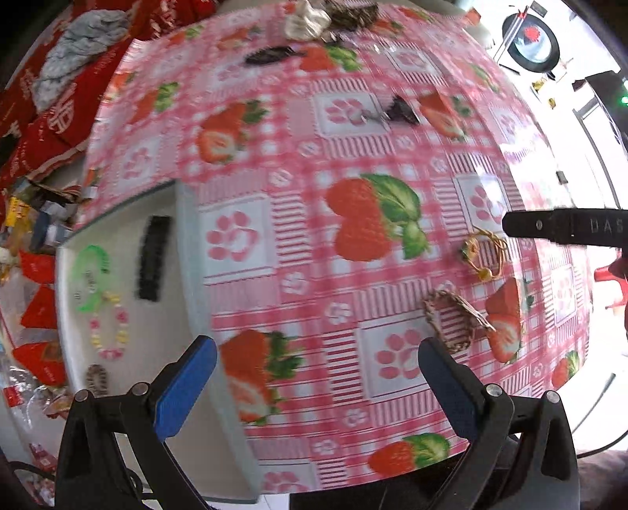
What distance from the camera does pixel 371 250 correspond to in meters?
0.20

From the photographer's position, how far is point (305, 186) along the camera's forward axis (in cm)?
20.5

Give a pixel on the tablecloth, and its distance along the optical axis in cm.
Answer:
(353, 165), 20.9 cm

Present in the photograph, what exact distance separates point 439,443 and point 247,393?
0.627 ft

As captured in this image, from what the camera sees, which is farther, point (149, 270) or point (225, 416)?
point (149, 270)

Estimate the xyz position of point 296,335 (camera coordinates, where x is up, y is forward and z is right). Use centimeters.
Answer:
(-5.4, 18.8, -1.6)

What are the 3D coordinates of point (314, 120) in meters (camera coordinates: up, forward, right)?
(0.153, 0.217, -0.003)

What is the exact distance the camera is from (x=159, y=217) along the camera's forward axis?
0.19m

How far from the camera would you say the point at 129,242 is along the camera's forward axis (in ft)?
0.64

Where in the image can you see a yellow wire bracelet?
(485, 253)

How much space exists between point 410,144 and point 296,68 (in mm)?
179

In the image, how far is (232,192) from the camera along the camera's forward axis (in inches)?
8.07

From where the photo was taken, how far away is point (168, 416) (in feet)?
0.20

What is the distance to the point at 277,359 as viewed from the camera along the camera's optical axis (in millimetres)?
185

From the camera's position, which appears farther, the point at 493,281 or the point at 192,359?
the point at 493,281

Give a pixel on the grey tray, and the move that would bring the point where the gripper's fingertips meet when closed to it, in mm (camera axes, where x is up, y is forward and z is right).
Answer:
(188, 251), offset (48, 41, -100)

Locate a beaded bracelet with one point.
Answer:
[110,330]

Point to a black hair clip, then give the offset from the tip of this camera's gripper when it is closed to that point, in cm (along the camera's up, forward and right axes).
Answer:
(153, 262), offset (4.0, 5.6, -15.0)

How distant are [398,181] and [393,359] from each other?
159 millimetres

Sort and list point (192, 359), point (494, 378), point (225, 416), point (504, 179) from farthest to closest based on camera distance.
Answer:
point (504, 179) > point (494, 378) > point (225, 416) > point (192, 359)

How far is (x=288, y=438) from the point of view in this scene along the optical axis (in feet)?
0.58

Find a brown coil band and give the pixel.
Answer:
(97, 379)
